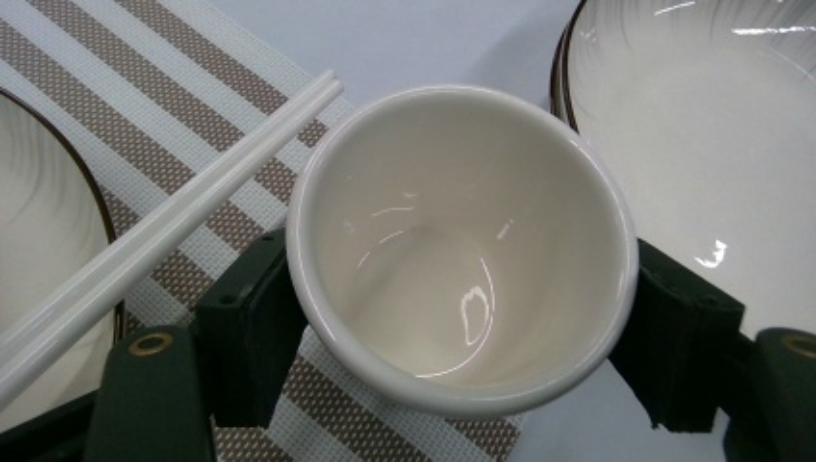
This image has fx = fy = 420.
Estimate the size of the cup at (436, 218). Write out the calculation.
Physical size ≈ 6.3 cm
Edge pixels: (359, 110), (561, 393)
Size in the image = sqrt((561 - 359)^2 + (393 - 110)^2) = 348 px
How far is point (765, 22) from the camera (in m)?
0.18
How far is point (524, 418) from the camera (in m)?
0.13
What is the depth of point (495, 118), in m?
0.09
